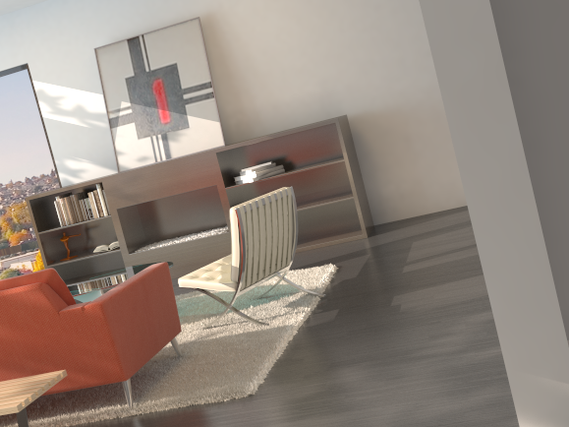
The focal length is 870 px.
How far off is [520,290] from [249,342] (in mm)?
2498

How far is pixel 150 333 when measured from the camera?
194 inches

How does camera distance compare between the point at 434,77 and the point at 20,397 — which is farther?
the point at 434,77

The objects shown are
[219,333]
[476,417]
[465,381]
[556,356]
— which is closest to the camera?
[556,356]

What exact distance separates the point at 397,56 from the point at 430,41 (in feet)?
18.9

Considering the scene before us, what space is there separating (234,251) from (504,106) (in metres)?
2.94

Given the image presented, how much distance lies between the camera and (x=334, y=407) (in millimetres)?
3926

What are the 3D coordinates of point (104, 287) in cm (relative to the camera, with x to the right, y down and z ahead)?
(-127, 52, 611)

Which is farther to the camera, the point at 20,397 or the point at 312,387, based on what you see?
the point at 312,387

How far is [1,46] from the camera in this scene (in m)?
9.48

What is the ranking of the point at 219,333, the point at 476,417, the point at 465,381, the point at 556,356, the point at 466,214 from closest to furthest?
the point at 556,356
the point at 476,417
the point at 465,381
the point at 219,333
the point at 466,214

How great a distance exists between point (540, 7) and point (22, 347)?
306 cm

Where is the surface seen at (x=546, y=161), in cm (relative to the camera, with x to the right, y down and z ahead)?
(117, -23, 396)

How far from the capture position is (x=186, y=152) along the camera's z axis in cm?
884

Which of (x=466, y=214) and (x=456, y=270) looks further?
(x=466, y=214)

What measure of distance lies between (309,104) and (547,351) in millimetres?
6066

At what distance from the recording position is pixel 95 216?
8.88 meters

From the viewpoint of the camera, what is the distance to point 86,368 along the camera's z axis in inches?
179

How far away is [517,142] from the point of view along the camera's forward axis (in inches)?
116

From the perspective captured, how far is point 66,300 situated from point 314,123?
4232 millimetres

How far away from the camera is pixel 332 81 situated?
28.8ft

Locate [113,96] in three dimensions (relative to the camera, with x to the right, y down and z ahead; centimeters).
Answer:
(-179, -122, 906)

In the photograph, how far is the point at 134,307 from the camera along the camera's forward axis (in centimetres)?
475
